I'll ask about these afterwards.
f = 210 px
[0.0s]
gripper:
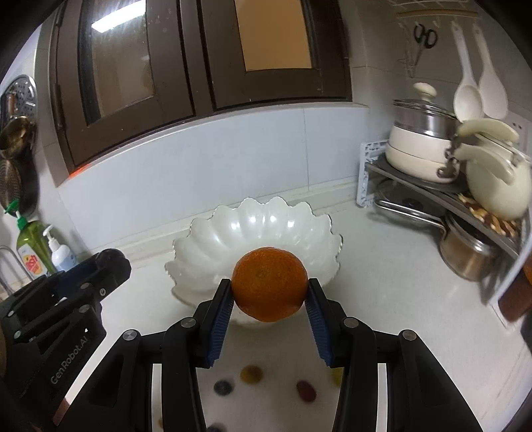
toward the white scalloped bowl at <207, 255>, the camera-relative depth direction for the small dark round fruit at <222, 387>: farther
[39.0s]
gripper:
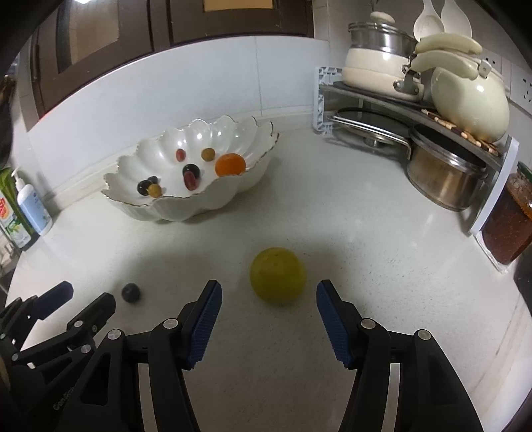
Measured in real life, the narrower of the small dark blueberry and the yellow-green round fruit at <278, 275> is the small dark blueberry.
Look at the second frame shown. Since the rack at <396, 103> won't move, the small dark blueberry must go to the right in the image to meet it.
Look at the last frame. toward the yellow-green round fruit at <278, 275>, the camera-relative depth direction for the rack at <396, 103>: closer
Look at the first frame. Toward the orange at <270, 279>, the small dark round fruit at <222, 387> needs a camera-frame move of 0.06 meters right, 0.17 meters up and 0.09 meters back.
